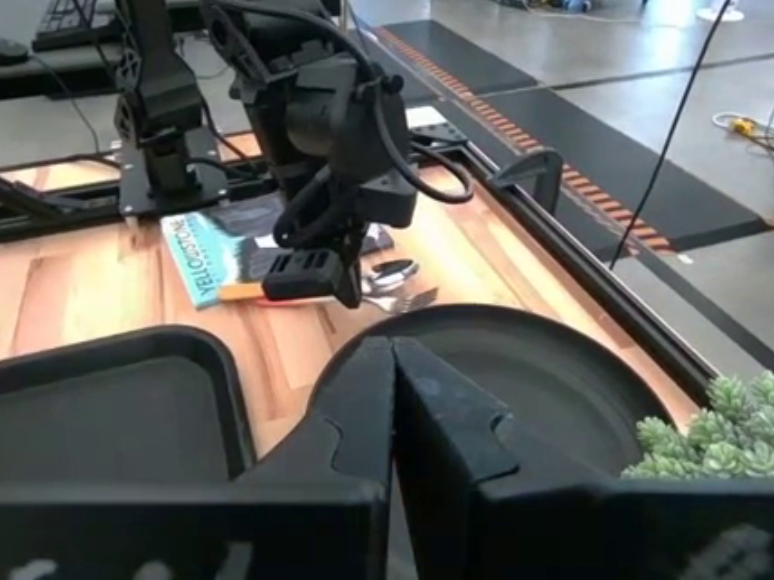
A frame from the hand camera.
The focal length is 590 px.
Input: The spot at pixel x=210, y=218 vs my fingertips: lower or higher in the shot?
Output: In the shot, the spot at pixel x=210, y=218 appears higher than the fingertips.
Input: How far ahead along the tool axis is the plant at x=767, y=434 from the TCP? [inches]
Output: That'd be 5 inches.
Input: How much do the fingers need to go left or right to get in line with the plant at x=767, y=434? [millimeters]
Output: From here, 190 millimeters to the right.
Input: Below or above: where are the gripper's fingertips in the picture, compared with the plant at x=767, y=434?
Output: The gripper's fingertips appear above the plant at x=767, y=434 in the picture.
